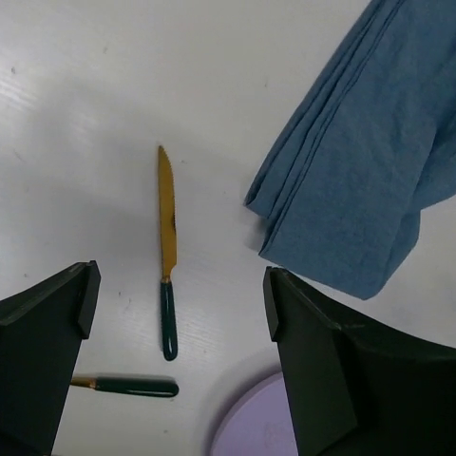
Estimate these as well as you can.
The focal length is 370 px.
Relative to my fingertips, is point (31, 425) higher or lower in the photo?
lower

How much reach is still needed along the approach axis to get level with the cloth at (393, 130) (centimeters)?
20.2

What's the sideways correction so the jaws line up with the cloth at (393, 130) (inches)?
7.3 to the right

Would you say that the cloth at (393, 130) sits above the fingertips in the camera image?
yes

